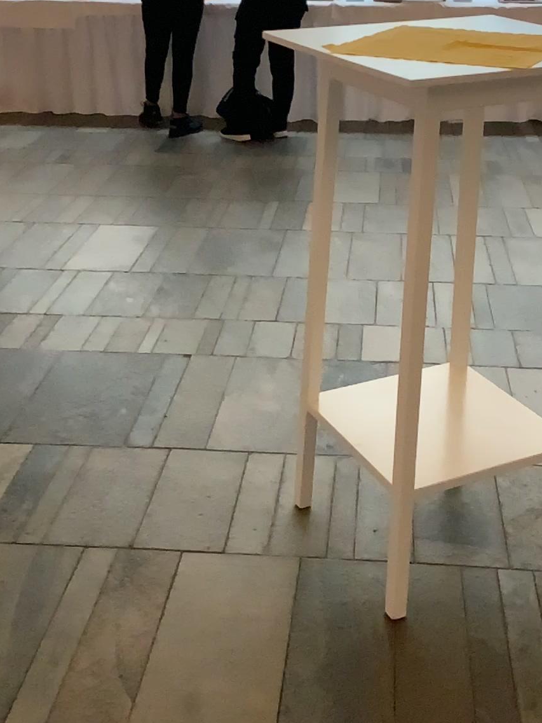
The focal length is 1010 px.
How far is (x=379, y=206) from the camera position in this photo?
472 centimetres

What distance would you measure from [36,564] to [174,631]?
0.41 metres

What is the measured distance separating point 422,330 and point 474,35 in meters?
0.62

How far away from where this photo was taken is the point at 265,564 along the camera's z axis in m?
2.42

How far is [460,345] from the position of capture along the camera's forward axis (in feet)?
7.99

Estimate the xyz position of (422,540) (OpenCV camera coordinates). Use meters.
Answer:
(0.37, 0.43, 2.48)

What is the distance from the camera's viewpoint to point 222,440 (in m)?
2.91

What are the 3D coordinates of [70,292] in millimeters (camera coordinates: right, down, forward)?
(-773, -266, 3932)

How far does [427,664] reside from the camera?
2.11m

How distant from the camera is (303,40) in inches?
81.7

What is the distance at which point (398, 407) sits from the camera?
2039mm

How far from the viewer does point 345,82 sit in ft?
6.32

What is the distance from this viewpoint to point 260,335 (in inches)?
140

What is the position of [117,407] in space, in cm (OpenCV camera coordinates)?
(-46, 14, 310)
